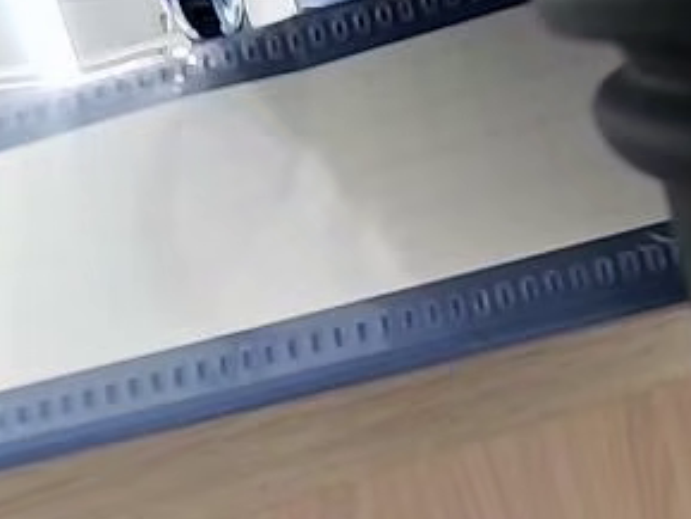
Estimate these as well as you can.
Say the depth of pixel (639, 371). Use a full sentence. Looking through the camera, pixel (639, 371) is about 12.1cm away.
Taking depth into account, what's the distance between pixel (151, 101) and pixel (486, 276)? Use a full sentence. Pixel (151, 101) and pixel (486, 276) are 6.1cm apart.
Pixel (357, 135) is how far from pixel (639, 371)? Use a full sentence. The vector from pixel (639, 371) to pixel (357, 135) has a length of 6.1cm.
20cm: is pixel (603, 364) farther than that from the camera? No.
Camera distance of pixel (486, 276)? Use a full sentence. Pixel (486, 276) sits 10.7cm from the camera.
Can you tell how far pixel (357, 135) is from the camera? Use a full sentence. The camera is separated from pixel (357, 135) by 11.9cm.
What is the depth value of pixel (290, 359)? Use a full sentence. Seen from the camera, pixel (290, 359) lies at a depth of 11.0cm.
